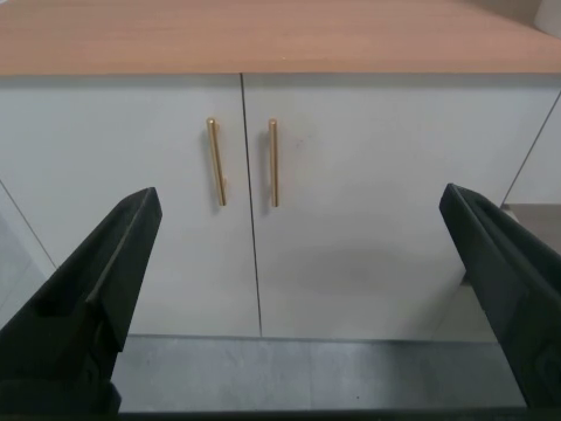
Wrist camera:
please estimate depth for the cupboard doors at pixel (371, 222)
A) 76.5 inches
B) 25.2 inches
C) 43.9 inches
B
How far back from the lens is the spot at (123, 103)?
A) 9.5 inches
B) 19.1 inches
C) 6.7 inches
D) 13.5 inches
B
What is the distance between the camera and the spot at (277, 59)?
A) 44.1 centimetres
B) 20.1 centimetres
A
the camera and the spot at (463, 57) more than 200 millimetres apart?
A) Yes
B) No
A
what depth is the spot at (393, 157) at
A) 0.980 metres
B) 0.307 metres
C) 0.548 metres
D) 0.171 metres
C
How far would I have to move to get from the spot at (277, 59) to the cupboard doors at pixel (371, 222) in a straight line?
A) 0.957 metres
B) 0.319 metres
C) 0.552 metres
B
